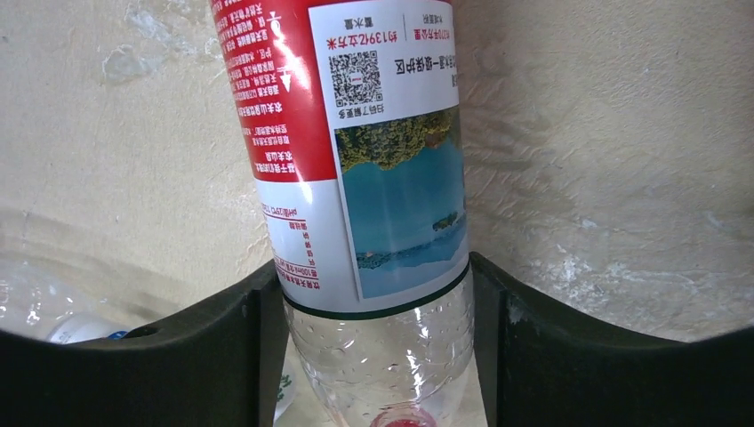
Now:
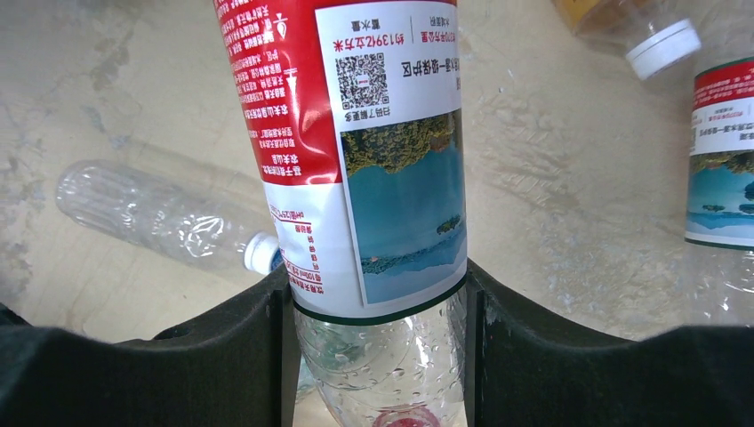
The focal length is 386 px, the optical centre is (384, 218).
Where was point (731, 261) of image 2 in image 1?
out of view
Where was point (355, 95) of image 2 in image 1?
moved
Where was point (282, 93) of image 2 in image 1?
moved
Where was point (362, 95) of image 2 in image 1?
moved
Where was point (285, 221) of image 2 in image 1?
moved
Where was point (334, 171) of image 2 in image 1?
moved
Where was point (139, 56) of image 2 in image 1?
out of view
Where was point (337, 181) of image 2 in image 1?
moved
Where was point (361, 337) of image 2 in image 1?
moved
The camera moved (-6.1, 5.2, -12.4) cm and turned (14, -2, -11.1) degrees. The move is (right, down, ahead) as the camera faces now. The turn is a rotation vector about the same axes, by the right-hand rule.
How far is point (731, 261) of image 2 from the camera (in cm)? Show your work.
In image 1: out of view, so can't triangulate
Depth by eye ≈ 22.9 cm
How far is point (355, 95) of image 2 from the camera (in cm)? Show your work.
In image 1: it moved, so can't triangulate
Depth by eye ≈ 8.0 cm
